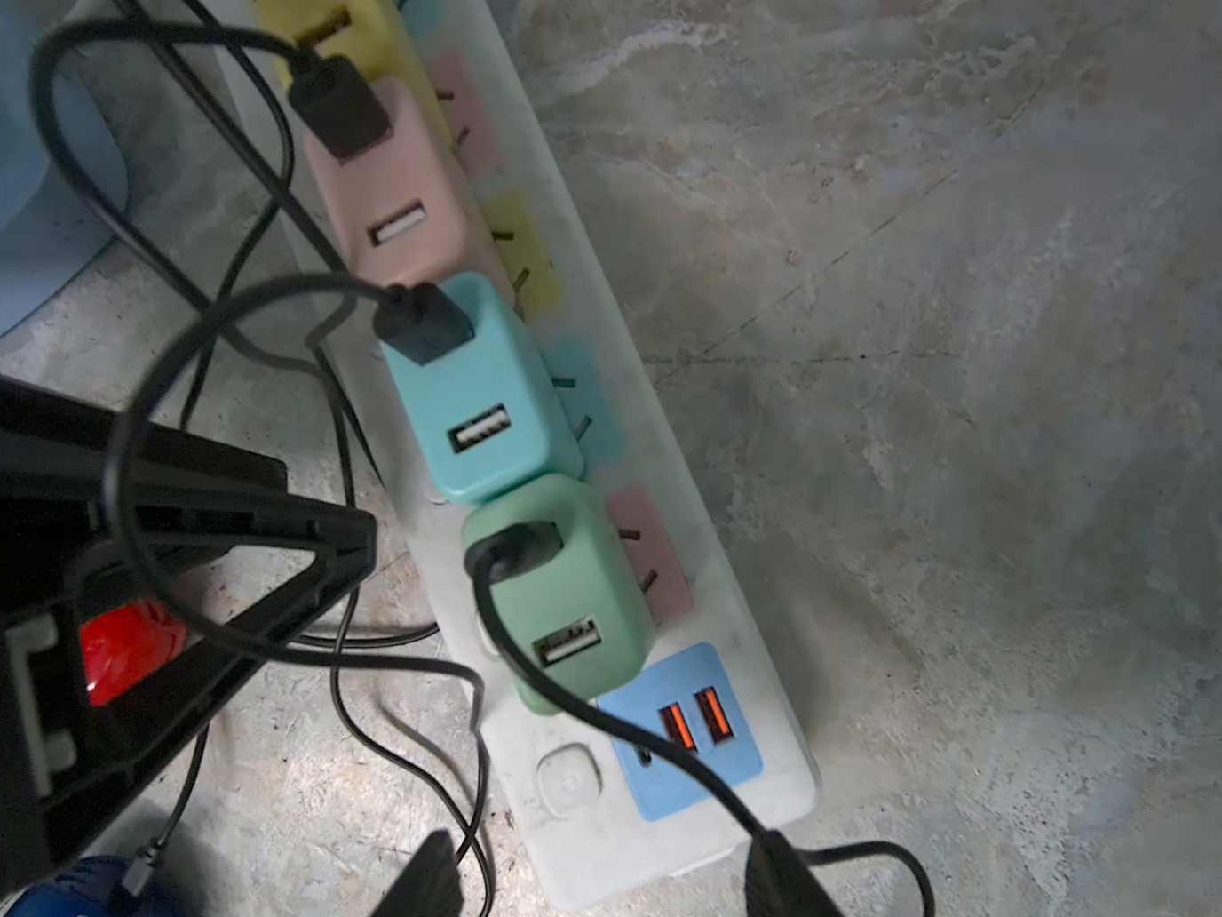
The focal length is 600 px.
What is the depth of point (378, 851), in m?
0.192
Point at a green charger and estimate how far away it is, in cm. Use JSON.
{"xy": [572, 609], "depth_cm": 11.4}
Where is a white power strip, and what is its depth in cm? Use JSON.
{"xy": [596, 849], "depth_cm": 15.6}
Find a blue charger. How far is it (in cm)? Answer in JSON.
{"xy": [483, 409], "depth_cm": 11.7}
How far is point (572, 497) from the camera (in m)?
0.116
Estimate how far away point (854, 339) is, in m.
0.184
